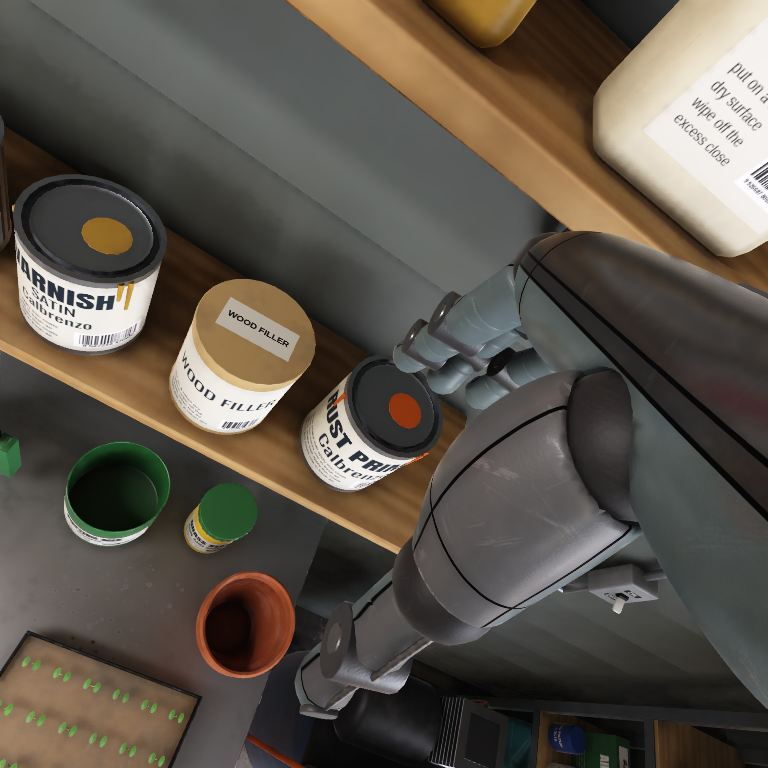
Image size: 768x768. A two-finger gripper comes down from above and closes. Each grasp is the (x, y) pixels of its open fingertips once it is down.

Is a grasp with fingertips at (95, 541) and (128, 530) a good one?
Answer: No

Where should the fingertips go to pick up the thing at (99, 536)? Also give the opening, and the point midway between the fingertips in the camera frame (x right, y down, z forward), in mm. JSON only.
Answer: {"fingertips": [[99, 552], [103, 517]], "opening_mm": 55, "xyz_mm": [-446, 238, 805]}

